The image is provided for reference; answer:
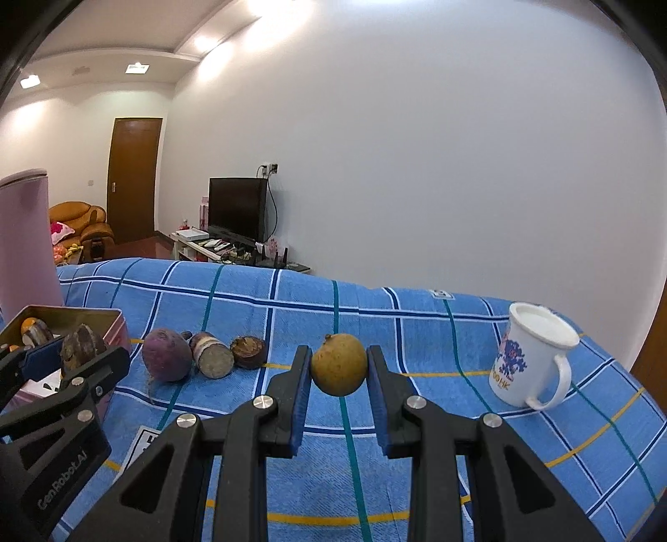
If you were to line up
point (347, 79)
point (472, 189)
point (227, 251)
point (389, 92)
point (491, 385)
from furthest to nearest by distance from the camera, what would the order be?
point (227, 251), point (347, 79), point (389, 92), point (472, 189), point (491, 385)

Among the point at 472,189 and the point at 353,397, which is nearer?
the point at 353,397

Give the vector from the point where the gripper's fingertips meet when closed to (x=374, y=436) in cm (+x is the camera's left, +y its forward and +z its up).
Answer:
(-3.1, 5.9, -8.9)

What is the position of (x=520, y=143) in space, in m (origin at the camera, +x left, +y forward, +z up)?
(-0.828, 0.797, 0.650)

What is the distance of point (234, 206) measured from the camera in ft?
5.870

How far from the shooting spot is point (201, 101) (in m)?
2.171

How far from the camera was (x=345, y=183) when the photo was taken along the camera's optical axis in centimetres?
138.0

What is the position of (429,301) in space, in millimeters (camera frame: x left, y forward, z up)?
(-125, 334, -19)

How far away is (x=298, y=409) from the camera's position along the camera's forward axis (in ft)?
0.256

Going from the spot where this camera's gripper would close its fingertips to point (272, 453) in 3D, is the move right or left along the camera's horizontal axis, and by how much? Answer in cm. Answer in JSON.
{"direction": "left", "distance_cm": 2.1}

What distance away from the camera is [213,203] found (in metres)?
1.965

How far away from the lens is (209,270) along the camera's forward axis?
1.043 feet

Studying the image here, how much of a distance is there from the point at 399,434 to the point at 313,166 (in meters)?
1.638

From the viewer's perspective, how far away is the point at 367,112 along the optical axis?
119.4 cm

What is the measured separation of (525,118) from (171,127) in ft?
14.083

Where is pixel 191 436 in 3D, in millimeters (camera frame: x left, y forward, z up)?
(42, 55, -42)

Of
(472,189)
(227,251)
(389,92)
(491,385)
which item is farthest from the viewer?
(227,251)

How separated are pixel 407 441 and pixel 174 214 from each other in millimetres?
3779

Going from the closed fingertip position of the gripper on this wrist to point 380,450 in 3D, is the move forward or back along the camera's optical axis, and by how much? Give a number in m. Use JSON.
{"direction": "forward", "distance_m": 0.045}

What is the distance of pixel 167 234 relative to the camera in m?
3.181

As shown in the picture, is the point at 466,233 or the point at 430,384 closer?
the point at 430,384

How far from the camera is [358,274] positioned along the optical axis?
146.4 cm

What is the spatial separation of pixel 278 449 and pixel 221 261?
5.422 ft

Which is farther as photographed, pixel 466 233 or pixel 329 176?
pixel 329 176

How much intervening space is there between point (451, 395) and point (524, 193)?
42.45 inches

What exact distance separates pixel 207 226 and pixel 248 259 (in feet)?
3.253

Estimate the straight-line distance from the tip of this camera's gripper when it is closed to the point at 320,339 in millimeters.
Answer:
166
